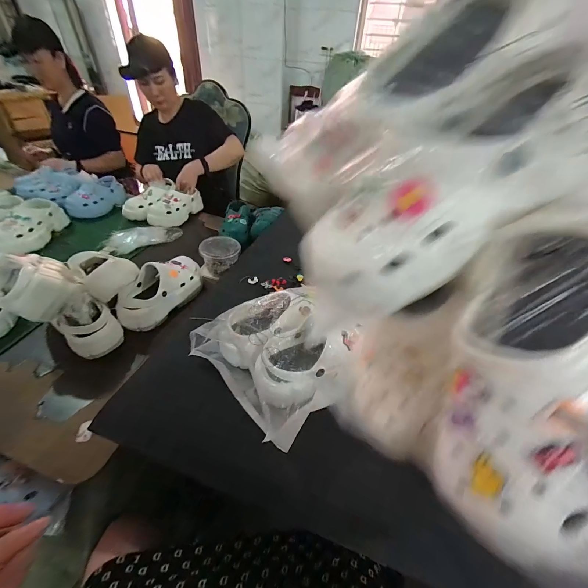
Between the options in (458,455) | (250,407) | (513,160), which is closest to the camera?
(513,160)

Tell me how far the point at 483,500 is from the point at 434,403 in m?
0.073

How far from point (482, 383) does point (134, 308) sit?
68.8 cm

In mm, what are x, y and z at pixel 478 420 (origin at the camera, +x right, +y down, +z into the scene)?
(136, 94, 203)

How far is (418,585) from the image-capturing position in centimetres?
82.2

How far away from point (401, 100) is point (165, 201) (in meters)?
1.051

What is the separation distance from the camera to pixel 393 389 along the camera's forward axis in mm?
290

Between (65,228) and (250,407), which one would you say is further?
(65,228)

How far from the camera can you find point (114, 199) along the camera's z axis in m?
1.186

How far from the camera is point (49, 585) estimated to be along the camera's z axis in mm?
476

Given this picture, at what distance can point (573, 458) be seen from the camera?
174 mm

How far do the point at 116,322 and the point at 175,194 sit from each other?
644 mm

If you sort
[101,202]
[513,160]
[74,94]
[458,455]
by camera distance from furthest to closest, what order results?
[74,94], [101,202], [458,455], [513,160]

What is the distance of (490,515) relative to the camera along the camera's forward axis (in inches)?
7.78

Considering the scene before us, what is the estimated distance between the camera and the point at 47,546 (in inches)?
19.13

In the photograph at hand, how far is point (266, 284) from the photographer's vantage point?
0.701 metres

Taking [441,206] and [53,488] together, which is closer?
[441,206]

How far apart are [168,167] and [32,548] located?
138.2 centimetres

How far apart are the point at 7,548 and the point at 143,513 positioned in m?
0.458

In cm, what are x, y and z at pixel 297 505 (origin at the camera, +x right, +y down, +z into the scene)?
(0.8, 44.2, 57.5)

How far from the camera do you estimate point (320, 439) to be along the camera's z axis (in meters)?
0.634

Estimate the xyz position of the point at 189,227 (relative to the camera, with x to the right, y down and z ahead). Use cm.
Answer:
(-41.7, -26.5, 109.7)
